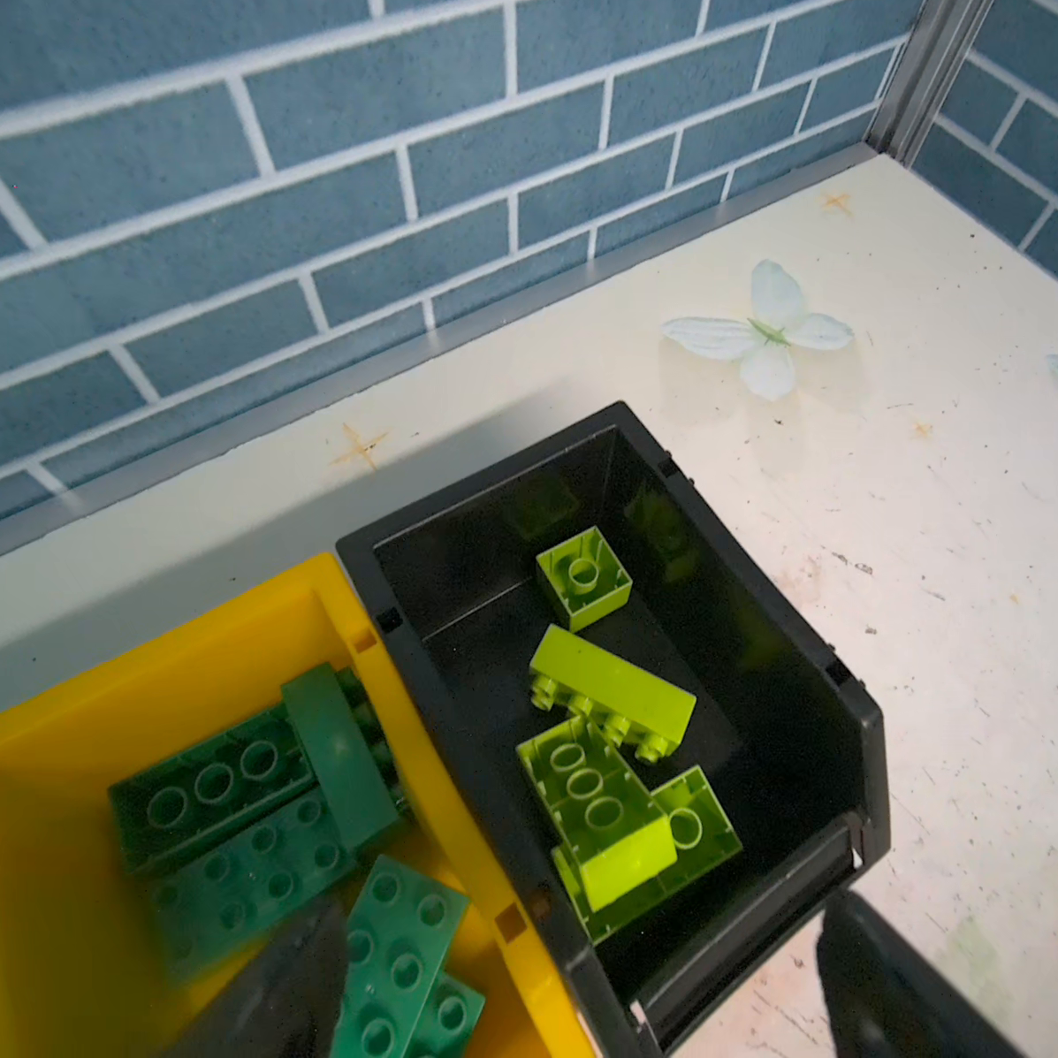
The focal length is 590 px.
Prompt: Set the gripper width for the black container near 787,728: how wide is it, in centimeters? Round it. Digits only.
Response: 12

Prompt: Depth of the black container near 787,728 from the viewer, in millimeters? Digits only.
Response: 223

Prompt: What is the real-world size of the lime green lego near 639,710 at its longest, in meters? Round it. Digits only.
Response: 0.06

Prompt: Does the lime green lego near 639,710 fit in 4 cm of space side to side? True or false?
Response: true

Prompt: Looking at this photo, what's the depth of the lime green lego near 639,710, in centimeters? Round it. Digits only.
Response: 23

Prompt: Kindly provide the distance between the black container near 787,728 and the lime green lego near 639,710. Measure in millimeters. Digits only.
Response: 55

